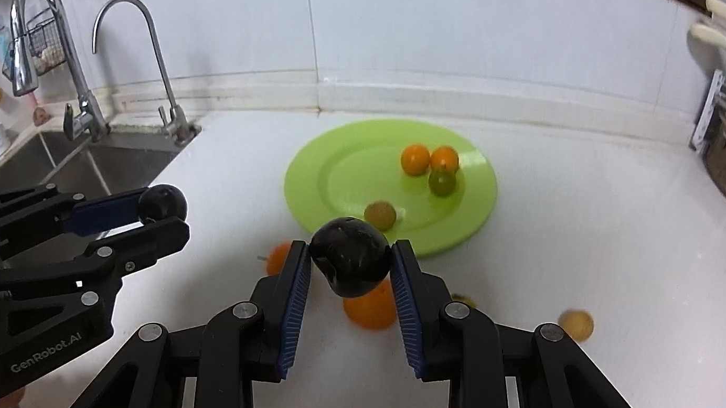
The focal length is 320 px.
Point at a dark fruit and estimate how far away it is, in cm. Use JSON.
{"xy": [352, 255], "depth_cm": 10.8}
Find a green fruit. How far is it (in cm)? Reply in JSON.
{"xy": [442, 181], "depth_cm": 30.6}
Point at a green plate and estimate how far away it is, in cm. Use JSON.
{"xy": [346, 169], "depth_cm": 36.0}
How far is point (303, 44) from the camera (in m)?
0.453
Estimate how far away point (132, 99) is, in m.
0.569
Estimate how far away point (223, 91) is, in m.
0.513
